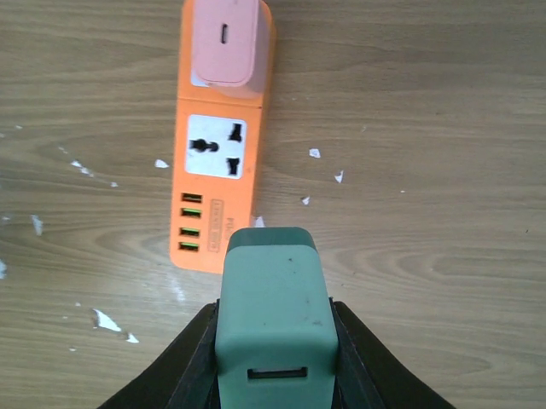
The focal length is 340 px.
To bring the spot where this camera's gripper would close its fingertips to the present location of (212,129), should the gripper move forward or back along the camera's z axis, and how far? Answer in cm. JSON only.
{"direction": "forward", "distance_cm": 9.4}

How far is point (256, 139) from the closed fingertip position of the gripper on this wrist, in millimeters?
117

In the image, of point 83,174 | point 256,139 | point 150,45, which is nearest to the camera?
point 256,139

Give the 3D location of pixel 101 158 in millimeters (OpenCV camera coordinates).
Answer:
(-121, -33, 233)

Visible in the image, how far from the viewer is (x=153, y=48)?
0.700ft

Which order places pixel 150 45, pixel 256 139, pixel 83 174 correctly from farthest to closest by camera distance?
1. pixel 83 174
2. pixel 150 45
3. pixel 256 139

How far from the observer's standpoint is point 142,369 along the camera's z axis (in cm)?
26.8

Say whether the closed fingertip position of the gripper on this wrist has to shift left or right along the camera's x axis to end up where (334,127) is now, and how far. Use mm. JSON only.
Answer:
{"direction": "right", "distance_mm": 38}

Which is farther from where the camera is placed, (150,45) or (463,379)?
(463,379)

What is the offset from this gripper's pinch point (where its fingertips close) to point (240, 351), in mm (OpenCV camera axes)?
(-7, -4, -29)

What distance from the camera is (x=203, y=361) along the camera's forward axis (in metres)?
0.069

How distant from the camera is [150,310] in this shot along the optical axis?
0.255 meters

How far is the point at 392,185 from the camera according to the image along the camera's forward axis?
8.56 inches

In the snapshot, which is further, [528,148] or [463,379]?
[463,379]

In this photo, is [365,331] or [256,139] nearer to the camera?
[365,331]

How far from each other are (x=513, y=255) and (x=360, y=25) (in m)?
0.178

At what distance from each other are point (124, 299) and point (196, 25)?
0.674ft

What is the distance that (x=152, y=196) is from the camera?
0.235 metres

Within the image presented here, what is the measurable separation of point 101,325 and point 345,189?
215 mm

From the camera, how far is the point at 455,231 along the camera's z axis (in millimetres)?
220

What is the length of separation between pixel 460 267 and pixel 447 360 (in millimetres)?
72

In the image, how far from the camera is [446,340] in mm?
237

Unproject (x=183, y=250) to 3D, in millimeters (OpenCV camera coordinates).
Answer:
(-56, 28, 207)

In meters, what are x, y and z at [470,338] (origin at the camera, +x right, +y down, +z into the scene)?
(0.140, 0.095, 0.235)

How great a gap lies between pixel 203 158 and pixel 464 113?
161 mm

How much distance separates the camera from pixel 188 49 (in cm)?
18.1

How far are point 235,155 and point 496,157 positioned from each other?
0.533ft
